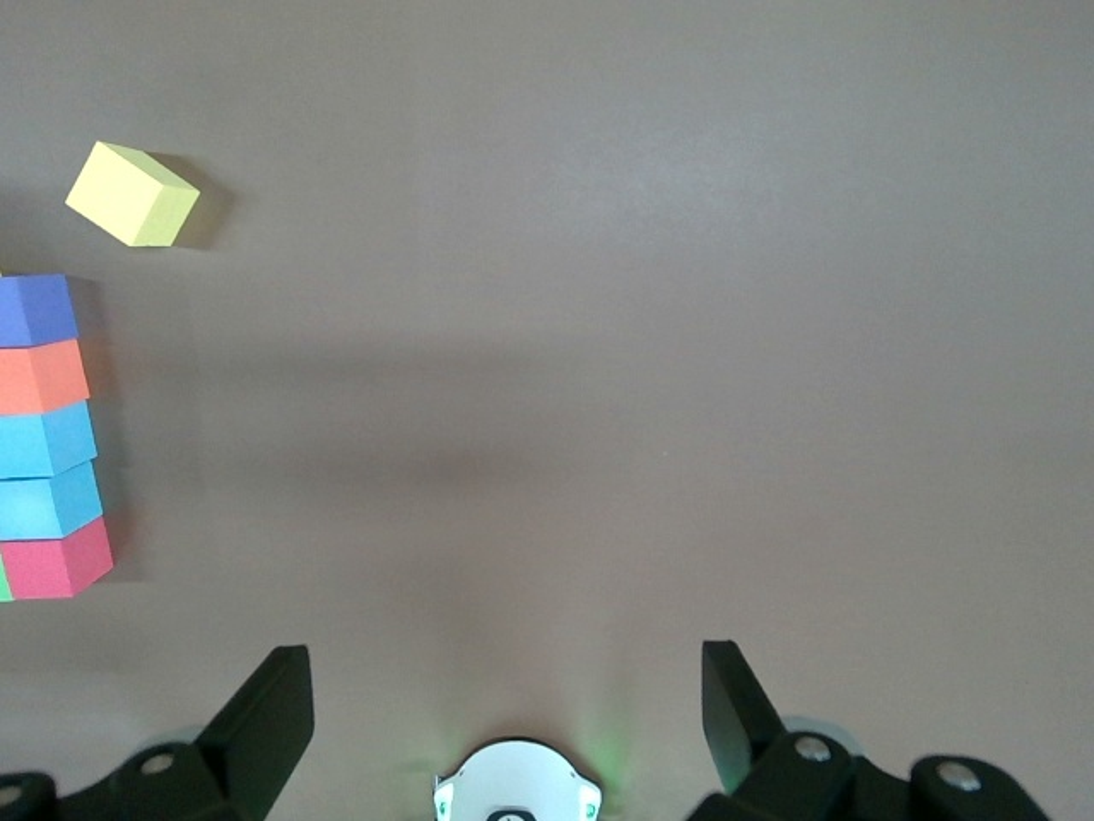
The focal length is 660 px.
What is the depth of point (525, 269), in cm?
61.6
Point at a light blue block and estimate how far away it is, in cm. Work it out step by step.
Location: (43, 445)
Edges: (39, 414), (50, 477)
Size in the image = sqrt((50 - 39)**2 + (477 - 414)**2) = 64 px
Real size ~ 5.8 cm
Depth = focal length * real size / size in the image = 660 * 5.8 / 64 = 59.8 cm
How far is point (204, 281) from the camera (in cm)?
62.1
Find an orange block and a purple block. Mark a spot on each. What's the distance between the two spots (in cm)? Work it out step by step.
Orange block: at (43, 380), depth ~ 59.2 cm
Purple block: at (36, 303), depth ~ 58.5 cm
Offset across the image ~ 6.8 cm
Depth offset = 59.2 - 58.5 = 0.7 cm
Total distance = sqrt(offset across the image**2 + depth offset**2) = sqrt(6.8**2 + 0.7**2) = 6.8 cm
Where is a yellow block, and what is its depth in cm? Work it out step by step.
Location: (139, 200)
Edges: (112, 233), (152, 159)
Size in the image = sqrt((152 - 112)**2 + (233 - 159)**2) = 84 px
Real size ~ 7.4 cm
Depth = focal length * real size / size in the image = 660 * 7.4 / 84 = 58.1 cm
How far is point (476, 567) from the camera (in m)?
0.689
